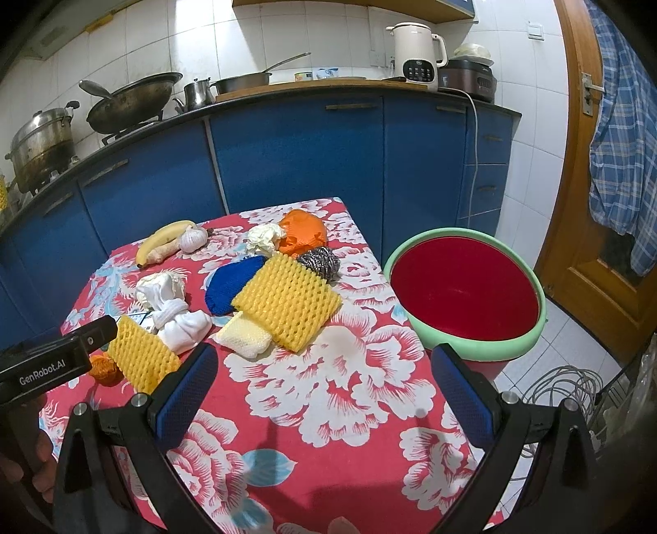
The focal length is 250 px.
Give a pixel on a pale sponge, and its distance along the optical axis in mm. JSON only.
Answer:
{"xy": [246, 339], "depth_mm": 213}

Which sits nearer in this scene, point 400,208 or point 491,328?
point 491,328

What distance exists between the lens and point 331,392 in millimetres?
186

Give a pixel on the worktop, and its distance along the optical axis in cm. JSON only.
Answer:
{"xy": [329, 411], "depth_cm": 17.3}

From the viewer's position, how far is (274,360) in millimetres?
215

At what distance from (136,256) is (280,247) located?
0.910ft

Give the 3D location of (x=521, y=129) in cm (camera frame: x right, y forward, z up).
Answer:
(90.2, 76.3, 66.1)

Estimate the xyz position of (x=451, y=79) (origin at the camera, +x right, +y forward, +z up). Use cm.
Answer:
(56.2, 78.0, 86.5)

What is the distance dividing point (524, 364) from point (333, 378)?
889mm

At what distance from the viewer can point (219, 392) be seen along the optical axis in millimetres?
189

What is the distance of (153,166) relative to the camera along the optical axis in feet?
1.498

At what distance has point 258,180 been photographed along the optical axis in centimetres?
59.0

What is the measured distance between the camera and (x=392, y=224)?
2.726ft

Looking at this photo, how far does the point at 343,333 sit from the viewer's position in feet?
0.768

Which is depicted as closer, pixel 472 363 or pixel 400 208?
pixel 472 363

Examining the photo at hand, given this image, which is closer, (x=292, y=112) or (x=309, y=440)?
(x=309, y=440)

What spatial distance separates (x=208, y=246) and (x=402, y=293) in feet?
1.109

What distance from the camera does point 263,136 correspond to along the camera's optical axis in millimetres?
530

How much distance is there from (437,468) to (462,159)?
0.974m
